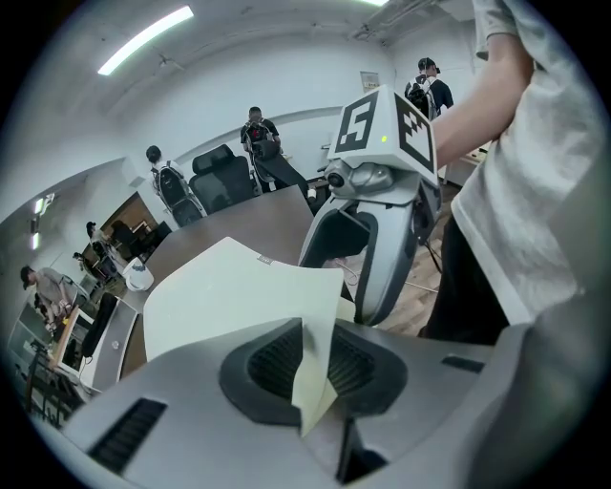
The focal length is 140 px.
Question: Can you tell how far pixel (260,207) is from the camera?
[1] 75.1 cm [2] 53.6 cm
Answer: [2]

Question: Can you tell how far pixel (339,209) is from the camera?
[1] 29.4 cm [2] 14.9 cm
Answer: [2]

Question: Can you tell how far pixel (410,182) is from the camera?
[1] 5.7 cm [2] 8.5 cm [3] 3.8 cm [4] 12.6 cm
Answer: [2]

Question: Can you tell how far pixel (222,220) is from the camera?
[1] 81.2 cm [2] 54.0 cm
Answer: [2]

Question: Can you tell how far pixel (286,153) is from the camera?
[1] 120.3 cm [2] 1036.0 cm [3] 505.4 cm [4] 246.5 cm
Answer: [4]

